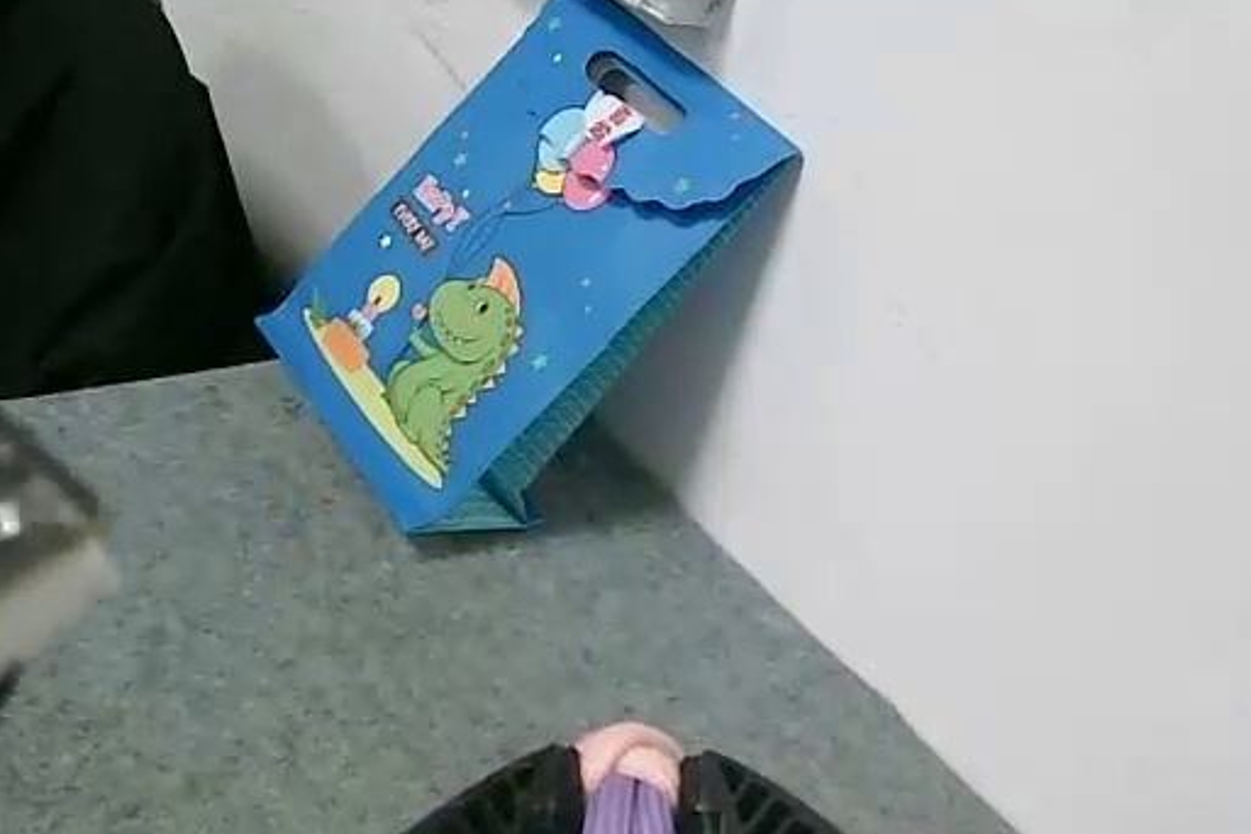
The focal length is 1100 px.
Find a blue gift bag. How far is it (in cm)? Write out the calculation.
Location: (469, 318)
Endpoints: (357, 465), (707, 75)
Apparent size = sqrt((707 - 357)^2 + (465 - 75)^2) = 524 px
Actual size ≈ 26.8 cm
Depth = focal length * actual size / apparent size = 1100 * 26.8 / 524 = 56.3 cm
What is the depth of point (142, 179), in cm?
71.7
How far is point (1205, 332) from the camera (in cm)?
41.1
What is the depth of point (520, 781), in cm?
11.9
